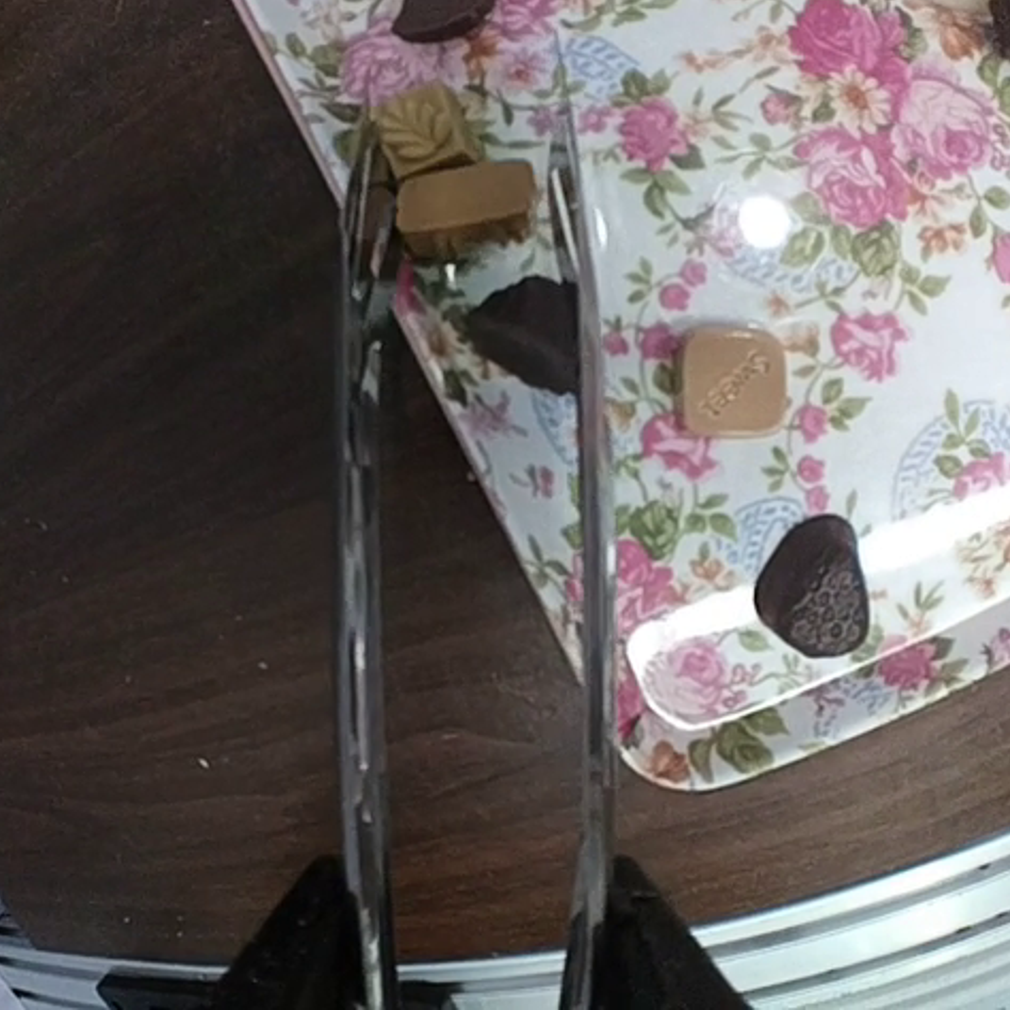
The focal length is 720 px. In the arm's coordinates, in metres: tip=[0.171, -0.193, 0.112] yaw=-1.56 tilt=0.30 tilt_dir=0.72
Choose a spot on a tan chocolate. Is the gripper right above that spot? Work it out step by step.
Tan chocolate: pixel (734, 376)
Where the gripper would land: (550, 637)
Gap right in the picture ≈ 0.042 m
Gap up in the picture ≈ 0.072 m
Picture right, in the arm's axes = (cos(yaw), sin(yaw)) = (cos(-1.56), sin(-1.56)) = (0.011, -1.000)
Picture up, in the arm's axes = (-sin(yaw), cos(yaw)) = (1.000, 0.011)
Move = gap right × picture right + gap up × picture up = 0.042 × (0.011, -1.000) + 0.072 × (1.000, 0.011) = (0.072, -0.041) m
New position = tip + move = (0.171, -0.193) + (0.072, -0.041) = (0.243, -0.234) m
Distance to move = √(0.072² + (-0.041)²) = 0.083 m
Lined up (within 0.02 m)? 0.083 ≥ 0.02, so no
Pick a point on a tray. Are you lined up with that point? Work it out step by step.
Tray: pixel (699, 137)
Where the gripper would land: (550, 637)
Gap right in the picture ≈ 0.035 m
Gap up in the picture ≈ 0.131 m
Picture right, in the arm's axes = (cos(yaw), sin(yaw)) = (cos(-1.56), sin(-1.56)) = (0.011, -1.000)
Picture up, in the arm's axes = (-sin(yaw), cos(yaw)) = (1.000, 0.011)
Move = gap right × picture right + gap up × picture up = 0.035 × (0.011, -1.000) + 0.131 × (1.000, 0.011) = (0.131, -0.034) m
New position = tip + move = (0.171, -0.193) + (0.131, -0.034) = (0.302, -0.227) m
Distance to move = √(0.131² + (-0.034)²) = 0.135 m
Lined up (within 0.02 m)? 0.135 ≥ 0.02, so no
